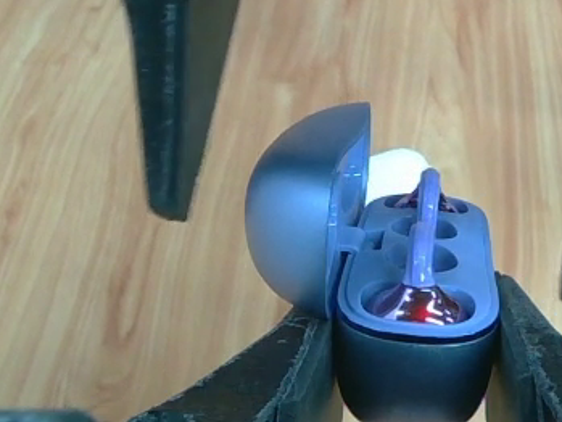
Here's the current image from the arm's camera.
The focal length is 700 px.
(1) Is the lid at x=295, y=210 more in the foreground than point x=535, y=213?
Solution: yep
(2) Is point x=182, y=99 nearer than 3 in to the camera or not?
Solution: nope
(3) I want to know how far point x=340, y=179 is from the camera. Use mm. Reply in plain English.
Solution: The camera sees point x=340, y=179 at a depth of 116 mm.
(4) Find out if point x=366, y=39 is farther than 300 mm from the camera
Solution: yep
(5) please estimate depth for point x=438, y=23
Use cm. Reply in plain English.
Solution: From the lens, point x=438, y=23 is about 55.5 cm away.
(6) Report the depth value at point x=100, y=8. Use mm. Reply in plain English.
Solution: Measured from the camera, point x=100, y=8 is 555 mm away.
